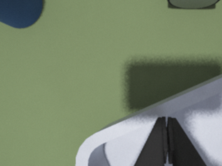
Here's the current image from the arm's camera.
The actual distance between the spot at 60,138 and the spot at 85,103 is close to 0.033 meters.
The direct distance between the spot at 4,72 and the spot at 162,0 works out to 0.127 meters.
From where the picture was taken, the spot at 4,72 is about 0.182 meters away.
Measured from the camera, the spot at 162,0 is 0.161 meters away.
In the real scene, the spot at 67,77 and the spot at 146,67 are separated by 0.058 meters, point to point.
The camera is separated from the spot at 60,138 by 0.172 meters.
